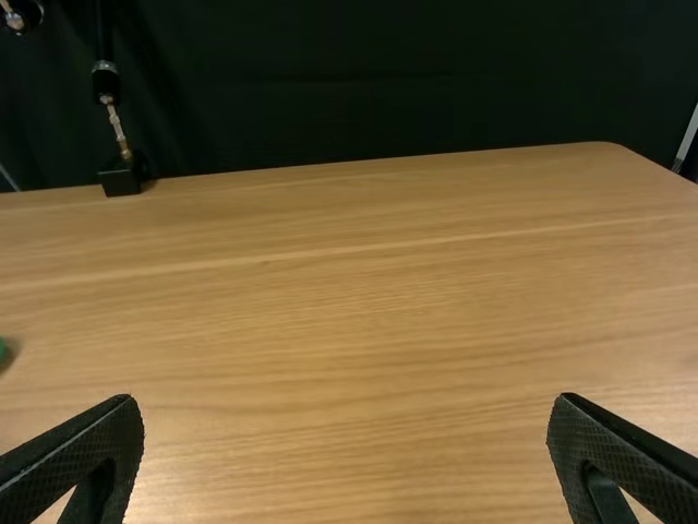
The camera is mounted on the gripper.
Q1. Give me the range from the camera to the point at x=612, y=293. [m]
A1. 0.351

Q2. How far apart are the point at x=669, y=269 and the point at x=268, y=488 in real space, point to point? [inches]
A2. 15.1

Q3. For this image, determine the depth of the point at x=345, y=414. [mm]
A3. 267

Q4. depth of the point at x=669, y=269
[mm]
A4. 376

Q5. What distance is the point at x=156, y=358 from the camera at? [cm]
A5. 31.5

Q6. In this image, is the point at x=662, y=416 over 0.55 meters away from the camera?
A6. No.

